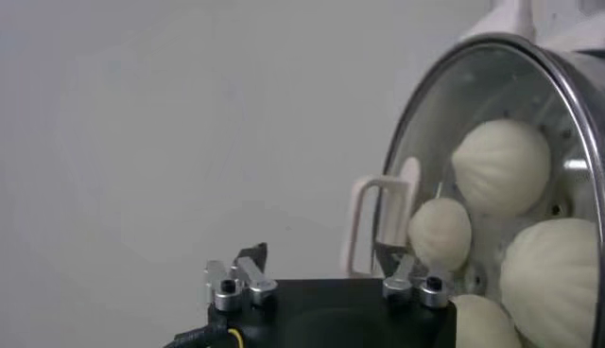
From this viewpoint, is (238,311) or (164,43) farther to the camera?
(164,43)

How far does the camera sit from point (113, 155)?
0.56m

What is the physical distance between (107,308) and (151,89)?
0.41 metres

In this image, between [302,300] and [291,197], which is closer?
[302,300]

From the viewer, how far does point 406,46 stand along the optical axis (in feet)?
1.90

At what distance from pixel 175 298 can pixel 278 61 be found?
0.47 m

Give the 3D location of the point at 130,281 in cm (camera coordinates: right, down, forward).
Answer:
(-31.7, 18.9, 55.9)

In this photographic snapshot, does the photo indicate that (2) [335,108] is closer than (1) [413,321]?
No

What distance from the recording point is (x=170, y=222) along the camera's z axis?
1.832 ft

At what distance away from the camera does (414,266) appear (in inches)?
6.93

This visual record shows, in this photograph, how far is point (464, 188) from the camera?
25.3 cm

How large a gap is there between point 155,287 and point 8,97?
43.2cm

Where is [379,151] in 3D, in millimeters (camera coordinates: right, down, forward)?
(137, -47, 575)

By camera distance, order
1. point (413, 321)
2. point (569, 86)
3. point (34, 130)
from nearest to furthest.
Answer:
point (413, 321), point (569, 86), point (34, 130)

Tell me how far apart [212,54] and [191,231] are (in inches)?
12.63

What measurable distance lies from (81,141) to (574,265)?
683 mm

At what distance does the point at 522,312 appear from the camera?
0.575 ft

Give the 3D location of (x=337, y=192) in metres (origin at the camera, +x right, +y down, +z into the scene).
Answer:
(0.058, 0.028, 0.571)

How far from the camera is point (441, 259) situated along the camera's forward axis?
30.3 centimetres

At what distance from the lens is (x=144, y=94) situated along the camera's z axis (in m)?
0.56

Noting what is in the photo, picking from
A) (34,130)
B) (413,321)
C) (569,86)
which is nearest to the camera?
(413,321)

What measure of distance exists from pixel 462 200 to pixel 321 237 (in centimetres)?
29.7

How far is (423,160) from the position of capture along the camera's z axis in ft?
1.15
